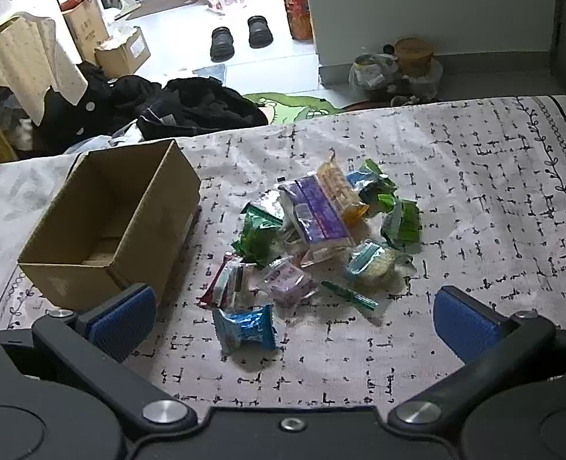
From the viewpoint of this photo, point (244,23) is 2.15 metres away.
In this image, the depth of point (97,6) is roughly 1.89 metres.
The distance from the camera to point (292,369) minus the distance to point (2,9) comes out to -0.39 metres.
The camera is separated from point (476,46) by 1.39 metres.
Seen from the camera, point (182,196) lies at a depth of 0.53 metres.
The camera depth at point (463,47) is 1.41 metres.
